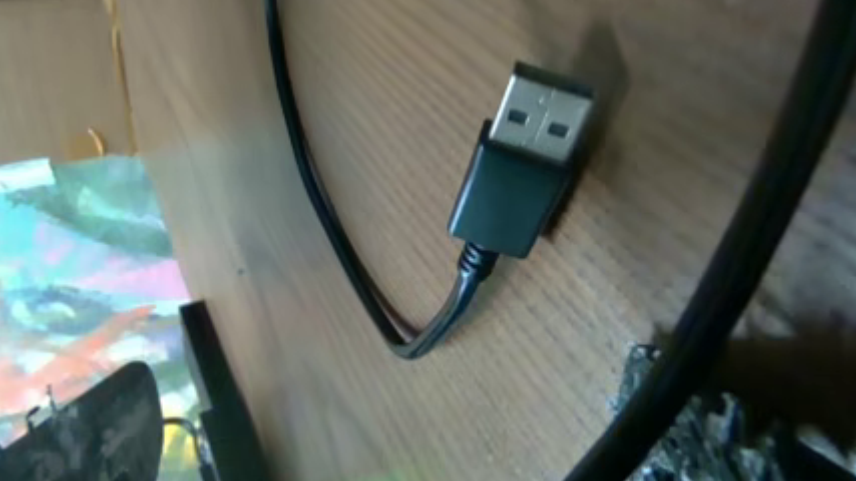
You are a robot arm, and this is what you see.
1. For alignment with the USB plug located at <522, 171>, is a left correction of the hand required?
Nope
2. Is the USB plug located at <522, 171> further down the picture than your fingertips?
Nope
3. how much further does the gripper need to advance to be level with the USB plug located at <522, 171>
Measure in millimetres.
18 millimetres
